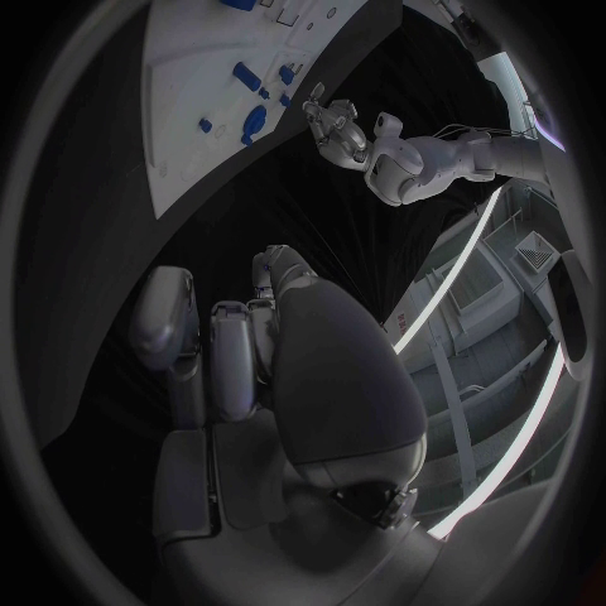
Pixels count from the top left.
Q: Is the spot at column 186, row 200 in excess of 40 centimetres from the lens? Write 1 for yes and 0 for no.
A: 0
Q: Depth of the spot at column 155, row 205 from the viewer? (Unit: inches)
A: Around 6.8 inches.
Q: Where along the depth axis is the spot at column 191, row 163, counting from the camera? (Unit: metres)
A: The camera is 0.189 metres from the spot at column 191, row 163.
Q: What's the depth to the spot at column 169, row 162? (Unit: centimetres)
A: About 14.5 centimetres from the camera.
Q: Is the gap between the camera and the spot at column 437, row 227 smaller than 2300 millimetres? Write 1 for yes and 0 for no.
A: 1
